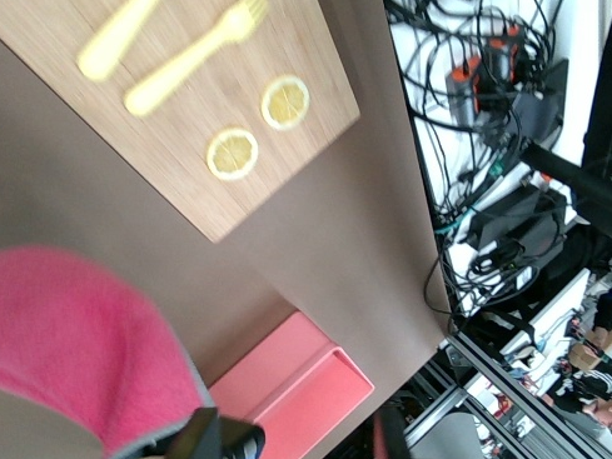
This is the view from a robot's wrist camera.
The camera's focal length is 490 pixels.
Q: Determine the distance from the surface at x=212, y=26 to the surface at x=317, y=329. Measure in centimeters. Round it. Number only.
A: 49
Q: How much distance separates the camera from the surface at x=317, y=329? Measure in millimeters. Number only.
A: 775
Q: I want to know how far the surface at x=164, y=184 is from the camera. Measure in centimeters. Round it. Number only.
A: 51
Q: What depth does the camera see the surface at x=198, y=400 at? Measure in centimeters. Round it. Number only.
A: 29
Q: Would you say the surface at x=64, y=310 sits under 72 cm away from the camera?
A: Yep
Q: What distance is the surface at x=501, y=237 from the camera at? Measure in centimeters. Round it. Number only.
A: 109
